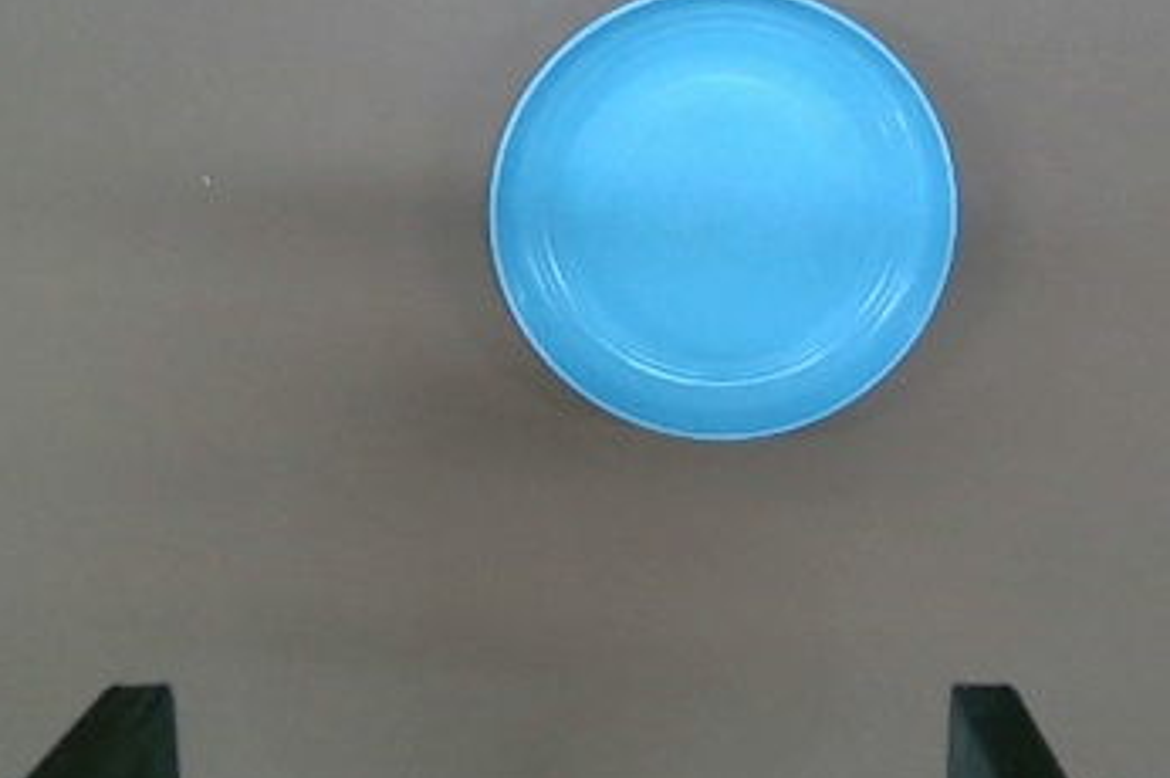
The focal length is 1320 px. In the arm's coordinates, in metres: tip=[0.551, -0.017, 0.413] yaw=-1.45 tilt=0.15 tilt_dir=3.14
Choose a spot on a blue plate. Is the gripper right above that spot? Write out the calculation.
Blue plate: pixel (725, 170)
Going straight down, the gripper lands at: (642, 136)
Error right in the picture ≈ 0.035 m
Error up in the picture ≈ -0.016 m
Picture right, in the arm's axes = (cos(yaw), sin(yaw)) = (cos(-1.45), sin(-1.45)) = (0.121, -0.993)
Picture up, in the arm's axes = (-sin(yaw), cos(yaw)) = (0.993, 0.121)
Move = error right · picture right + error up · picture up = 0.035 · (0.121, -0.993) + (-0.016) · (0.993, 0.121) = (-0.012, -0.037) m
Goal = tip + move = (0.551, -0.017) + (-0.012, -0.037) = (0.539, -0.054) m
Length of the move = √((-0.012)² + (-0.037)²) = 0.039 m
Lined up (within 0.02 m)? 0.039 ≥ 0.02, so no
